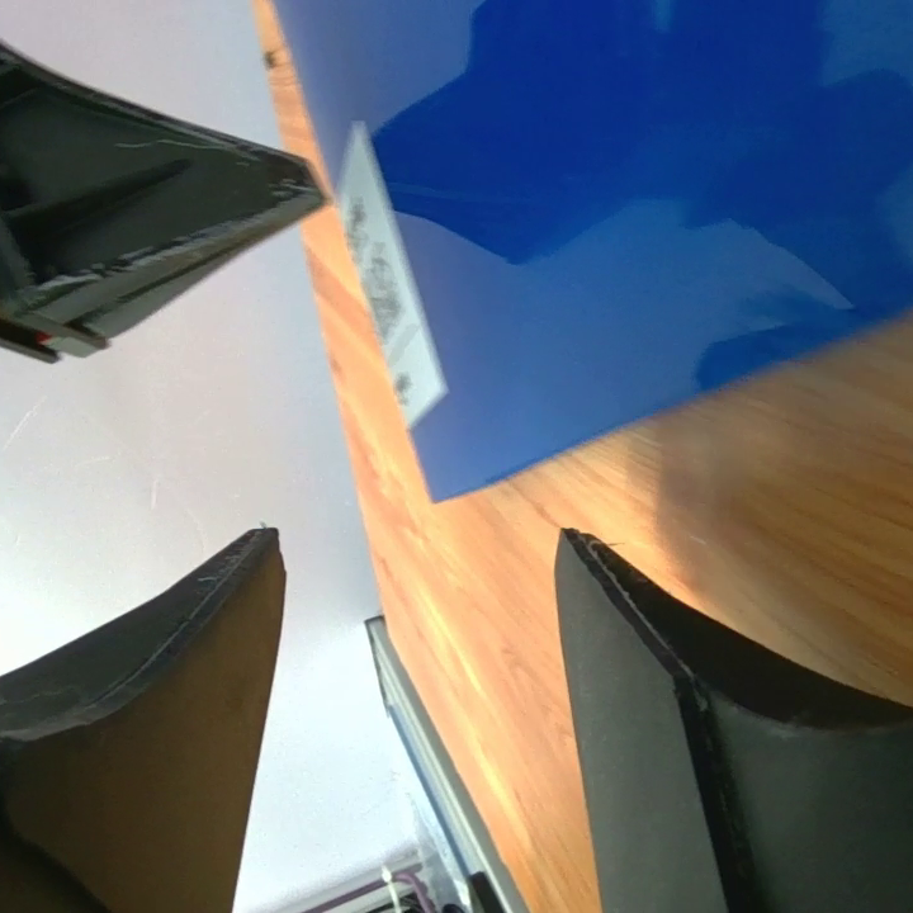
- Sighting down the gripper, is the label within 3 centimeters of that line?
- Yep.
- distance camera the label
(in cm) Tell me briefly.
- Roughly 22.2 centimeters from the viewpoint.
